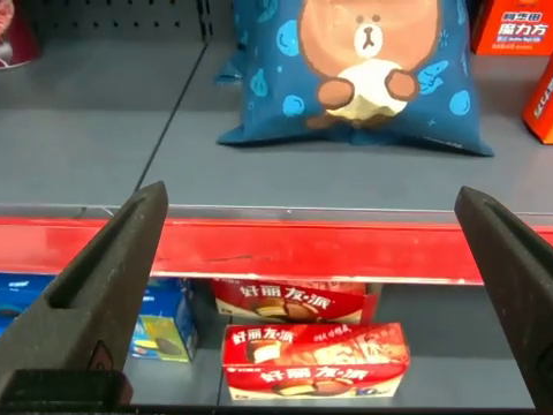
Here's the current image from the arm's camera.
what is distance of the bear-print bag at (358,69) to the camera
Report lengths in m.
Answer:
0.231 m
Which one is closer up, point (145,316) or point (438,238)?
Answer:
Point (438,238)
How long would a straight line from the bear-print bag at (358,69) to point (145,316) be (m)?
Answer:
0.424 m
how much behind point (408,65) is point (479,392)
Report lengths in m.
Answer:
0.300 m
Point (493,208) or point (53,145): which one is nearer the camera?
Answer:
Point (493,208)
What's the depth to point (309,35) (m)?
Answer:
0.231 m
